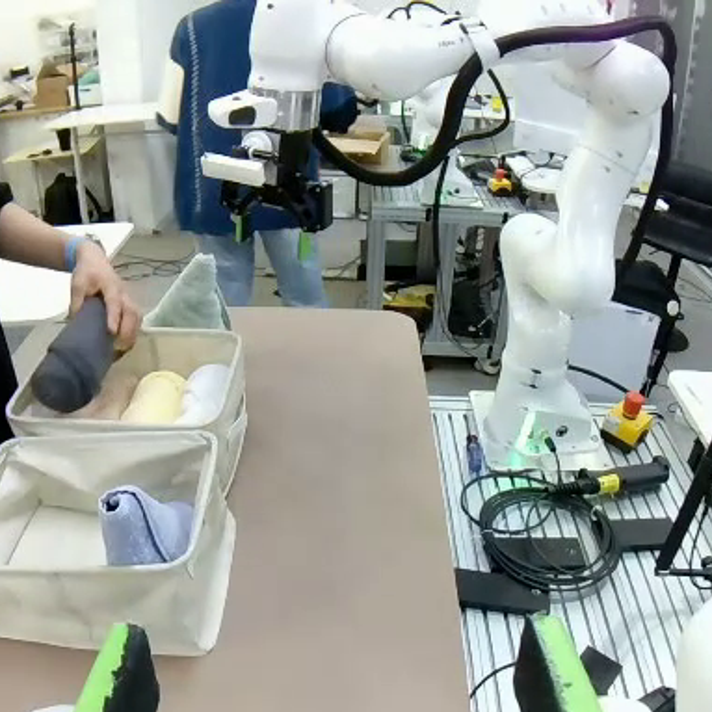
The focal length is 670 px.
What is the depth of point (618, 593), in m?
0.92
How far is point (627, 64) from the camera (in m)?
0.68
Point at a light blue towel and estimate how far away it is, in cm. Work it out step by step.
Location: (145, 530)
Edges: (146, 495), (146, 564)
Span in the image = 564 - 495 = 69 px
Real span ≈ 6.7 cm
Depth = focal length × real span / span in the image = 670 × 6.7 / 69 = 65.1 cm
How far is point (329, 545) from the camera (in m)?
0.80
